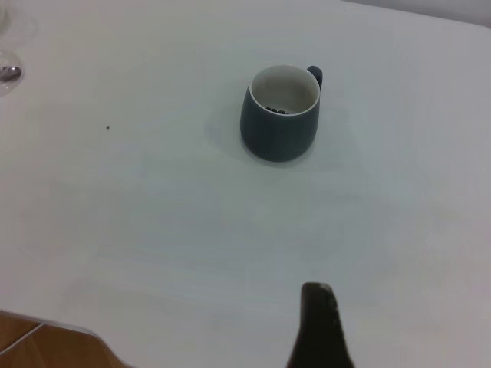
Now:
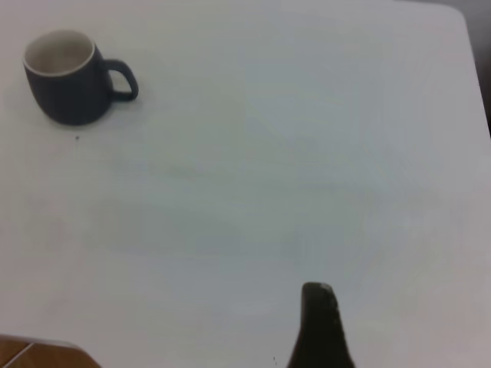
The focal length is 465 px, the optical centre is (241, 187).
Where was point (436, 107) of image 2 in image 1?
[466, 124]
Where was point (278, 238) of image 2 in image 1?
[299, 241]
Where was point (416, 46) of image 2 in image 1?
[450, 61]
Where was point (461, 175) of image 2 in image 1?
[487, 194]
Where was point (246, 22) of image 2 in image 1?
[281, 24]
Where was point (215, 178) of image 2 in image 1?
[240, 176]
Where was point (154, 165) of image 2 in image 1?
[180, 159]
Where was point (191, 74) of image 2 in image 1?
[223, 72]
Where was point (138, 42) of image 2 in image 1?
[173, 36]
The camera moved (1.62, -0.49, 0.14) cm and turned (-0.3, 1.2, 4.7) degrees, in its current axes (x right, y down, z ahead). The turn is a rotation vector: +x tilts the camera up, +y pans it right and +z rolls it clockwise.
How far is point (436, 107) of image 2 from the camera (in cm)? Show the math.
Same point in image 1: (466, 124)
Lens distortion: small
With the camera's turn undone = (466, 124) rotated by (0.3, -1.2, -4.7) degrees = (448, 104)
Shift in x = 448 - 436 = 12 px
Pixels from centre = 448 - 241 = 207 px
Depth = (focal length * move right - pixels from centre * move ahead) / shift = (465 * 1.62 - 207 * 0.14) / 12 = (753.3 - 28.98) / 12 = 724.32 / 12 = 60.4 cm
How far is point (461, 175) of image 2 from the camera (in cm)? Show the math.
Same point in image 1: (487, 194)
Lens distortion: small
With the camera's turn undone = (487, 194) rotated by (0.3, -1.2, -4.7) degrees = (474, 172)
Shift in x = 474 - 461 = 13 px
Pixels from centre = 474 - 241 = 233 px
Depth = (focal length * move right - pixels from centre * move ahead) / shift = (465 * 1.62 - 233 * 0.14) / 13 = (753.3 - 32.62) / 13 = 720.68 / 13 = 55.4 cm
